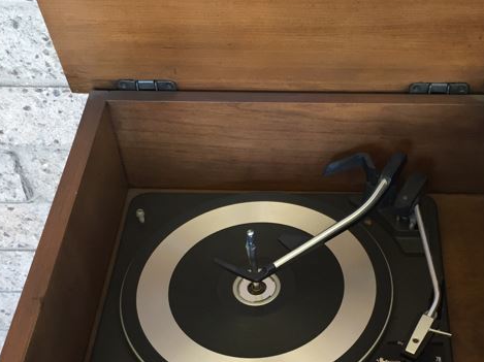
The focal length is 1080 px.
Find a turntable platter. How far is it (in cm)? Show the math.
Location: (262, 319)
Endpoints: (122, 315), (392, 294)
Size in the image = √((392 - 122)² + (315 - 294)²) = 271 px
True size ≈ 27.7 cm
Depth = focal length × true size / size in the image = 1080 × 27.7 / 271 = 110.4 cm
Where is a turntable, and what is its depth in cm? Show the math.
Location: (278, 307)
Endpoints: (98, 326), (442, 292)
Size in the image = √((442 - 98)² + (326 - 292)²) = 346 px
True size ≈ 35.2 cm
Depth = focal length × true size / size in the image = 1080 × 35.2 / 346 = 109.9 cm
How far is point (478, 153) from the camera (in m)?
1.209
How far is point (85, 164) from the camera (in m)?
1.108
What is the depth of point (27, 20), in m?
1.299
